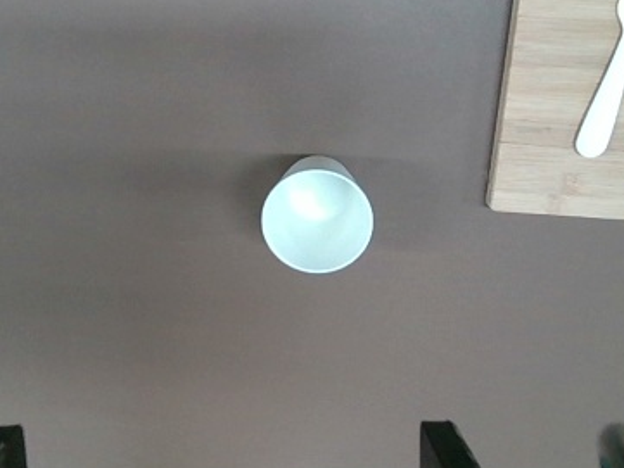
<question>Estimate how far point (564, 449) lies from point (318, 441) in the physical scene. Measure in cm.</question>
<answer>The distance is about 21.8 cm.</answer>
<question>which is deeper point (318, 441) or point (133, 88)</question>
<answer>Probably point (318, 441).</answer>
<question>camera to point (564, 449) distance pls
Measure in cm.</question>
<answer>Roughly 62.0 cm from the viewpoint.</answer>
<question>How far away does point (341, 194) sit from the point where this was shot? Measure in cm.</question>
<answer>Maybe 50.4 cm.</answer>
